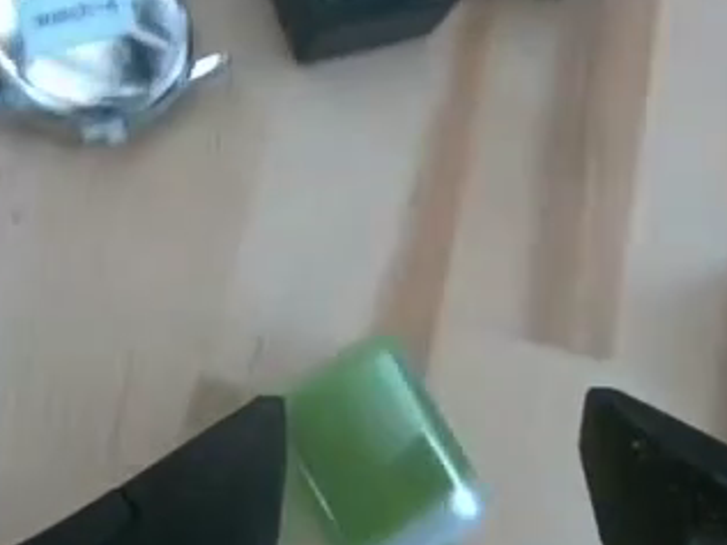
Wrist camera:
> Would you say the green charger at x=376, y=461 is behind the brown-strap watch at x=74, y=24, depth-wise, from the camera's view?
no
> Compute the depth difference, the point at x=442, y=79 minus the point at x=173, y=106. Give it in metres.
approximately 0.023m
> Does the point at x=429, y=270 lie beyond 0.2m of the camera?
no
